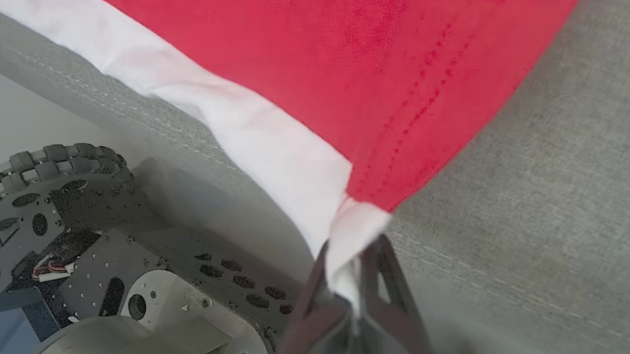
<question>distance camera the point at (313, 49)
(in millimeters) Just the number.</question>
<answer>136</answer>
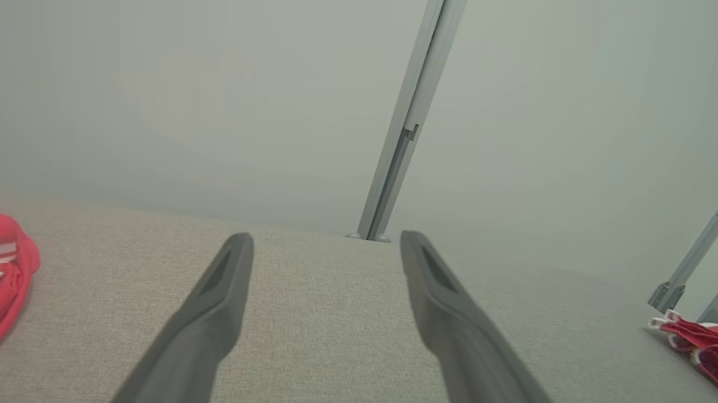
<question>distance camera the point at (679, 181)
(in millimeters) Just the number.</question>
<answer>997</answer>
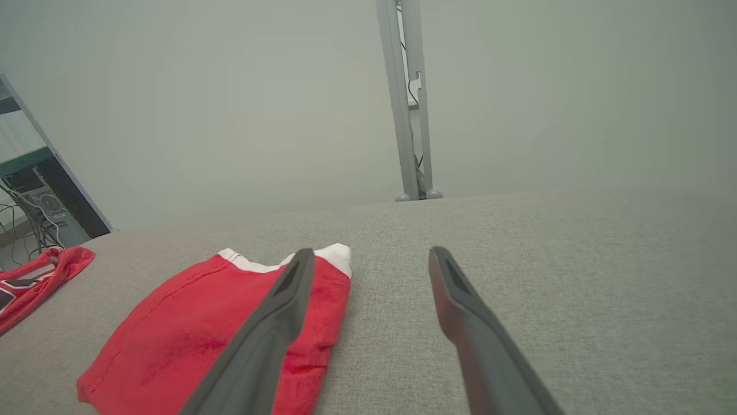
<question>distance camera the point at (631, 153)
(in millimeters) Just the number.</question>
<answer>566</answer>
